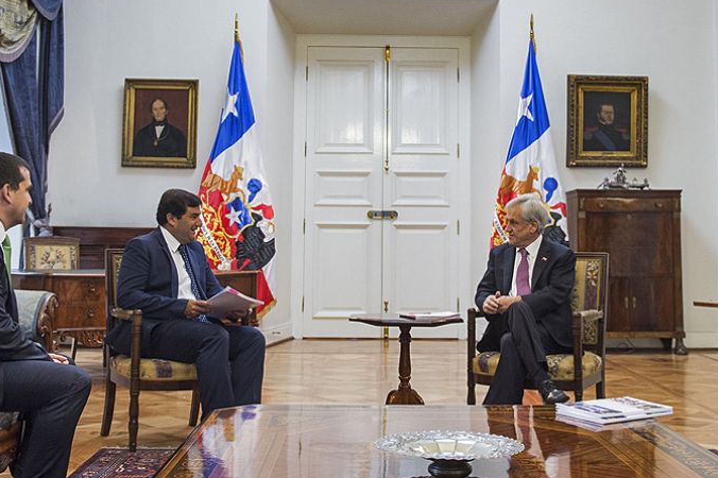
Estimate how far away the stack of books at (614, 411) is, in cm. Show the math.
Edge pixels: (557, 416), (669, 405)
Physical size ≈ 34.7 cm
Apparent size = √((669 − 557)² + (416 − 405)²) = 113 px
Focal length ≈ 780 px
Distance from the camera = focal length × physical size ÷ apparent size = 780 × 34.7 ÷ 113 = 239.5 cm
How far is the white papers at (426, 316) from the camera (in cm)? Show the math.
Edge pixels: (399, 317), (460, 315)
Physical size ≈ 30.5 cm
Apparent size = √((460 − 399)² + (317 − 315)²) = 61 px
Distance from the camera = focal length × physical size ÷ apparent size = 780 × 30.5 ÷ 61 = 390.0 cm
